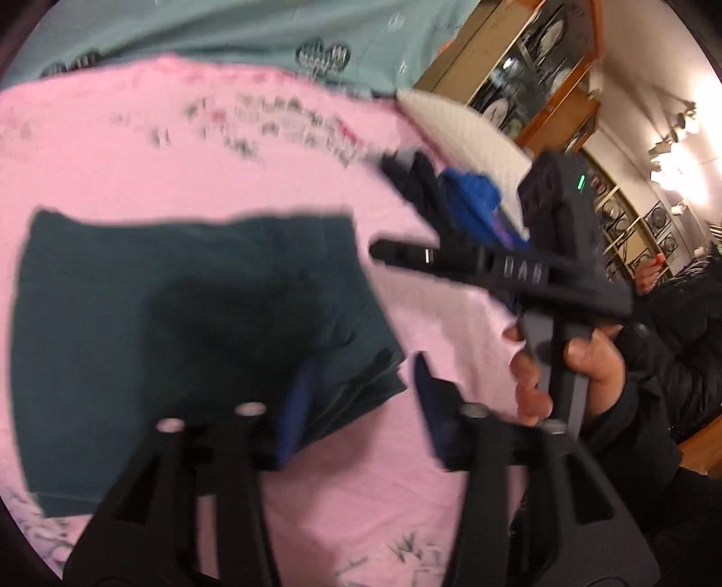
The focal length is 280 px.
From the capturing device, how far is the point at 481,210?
1.381 feet

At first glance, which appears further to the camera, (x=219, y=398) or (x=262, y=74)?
(x=262, y=74)

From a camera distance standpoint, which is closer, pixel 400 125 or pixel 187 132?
pixel 187 132

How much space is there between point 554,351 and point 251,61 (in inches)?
24.88

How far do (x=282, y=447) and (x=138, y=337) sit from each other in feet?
0.348

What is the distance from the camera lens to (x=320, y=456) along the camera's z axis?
14.1 centimetres

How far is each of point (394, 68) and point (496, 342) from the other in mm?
746

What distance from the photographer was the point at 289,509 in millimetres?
112

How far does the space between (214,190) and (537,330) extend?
0.284 metres

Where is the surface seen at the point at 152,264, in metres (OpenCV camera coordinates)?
(-0.121, -0.013, 0.128)

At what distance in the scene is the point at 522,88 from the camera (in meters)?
1.478

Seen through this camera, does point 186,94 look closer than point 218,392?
No

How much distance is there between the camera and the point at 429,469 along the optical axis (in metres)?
0.164

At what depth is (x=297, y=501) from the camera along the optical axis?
11.7cm

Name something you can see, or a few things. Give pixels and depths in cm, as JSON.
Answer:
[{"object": "dark green pants", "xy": [181, 325], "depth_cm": 12.5}, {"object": "pink bedsheet", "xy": [136, 172], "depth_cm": 18.0}]

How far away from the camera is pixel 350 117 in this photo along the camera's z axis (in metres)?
0.496

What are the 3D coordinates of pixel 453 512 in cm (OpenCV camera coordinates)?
(6.9, 16.7, 14.8)

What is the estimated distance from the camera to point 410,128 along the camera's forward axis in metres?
0.670
